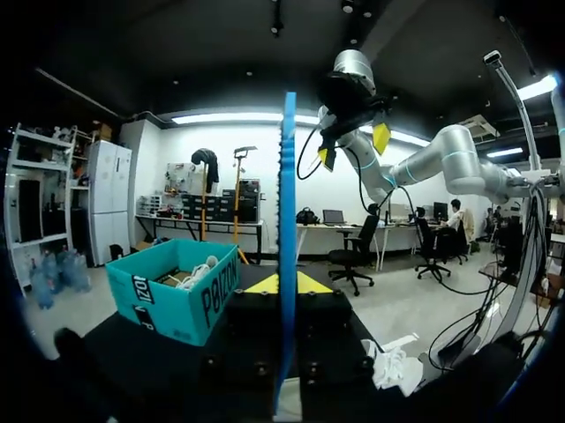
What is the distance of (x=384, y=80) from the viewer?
2.565 metres

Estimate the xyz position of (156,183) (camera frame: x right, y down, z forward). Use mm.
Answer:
(-2697, -489, 3159)

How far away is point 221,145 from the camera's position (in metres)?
3.221

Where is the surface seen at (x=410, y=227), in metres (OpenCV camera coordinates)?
(2.278, 0.377, 2.855)

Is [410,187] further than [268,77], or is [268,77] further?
[410,187]

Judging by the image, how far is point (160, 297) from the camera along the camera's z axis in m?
0.286

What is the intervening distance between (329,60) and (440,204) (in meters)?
3.668

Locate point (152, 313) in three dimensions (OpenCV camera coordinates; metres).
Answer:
(-0.305, 0.241, 0.287)

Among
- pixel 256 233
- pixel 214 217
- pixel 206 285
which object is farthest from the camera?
pixel 256 233

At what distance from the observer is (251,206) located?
2809mm

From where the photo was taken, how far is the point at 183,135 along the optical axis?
3197 millimetres

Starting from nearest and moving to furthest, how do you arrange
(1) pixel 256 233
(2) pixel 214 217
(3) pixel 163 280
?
1. (3) pixel 163 280
2. (2) pixel 214 217
3. (1) pixel 256 233

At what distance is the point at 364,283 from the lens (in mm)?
2270

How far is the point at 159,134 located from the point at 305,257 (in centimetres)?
397.0

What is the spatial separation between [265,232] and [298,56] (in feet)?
10.367

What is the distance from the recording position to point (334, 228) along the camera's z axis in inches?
104.61

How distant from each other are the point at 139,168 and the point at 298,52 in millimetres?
3467

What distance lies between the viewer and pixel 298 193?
10.711 ft

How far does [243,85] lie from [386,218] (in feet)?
11.691

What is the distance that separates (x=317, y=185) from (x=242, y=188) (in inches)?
51.77

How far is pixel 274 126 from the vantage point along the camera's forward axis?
325.4 centimetres

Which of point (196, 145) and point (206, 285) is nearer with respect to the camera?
point (206, 285)

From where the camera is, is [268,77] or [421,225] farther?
[268,77]
